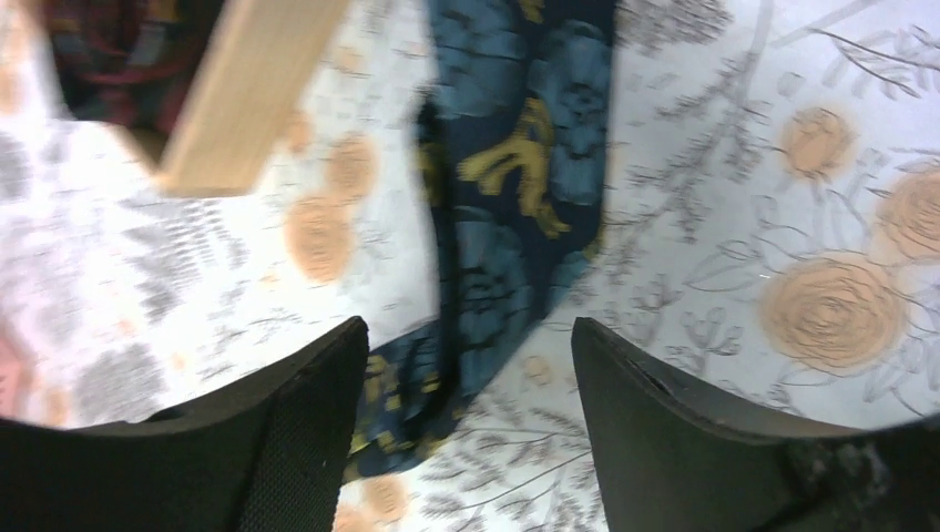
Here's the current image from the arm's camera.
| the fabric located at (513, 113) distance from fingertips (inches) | 2.7 |
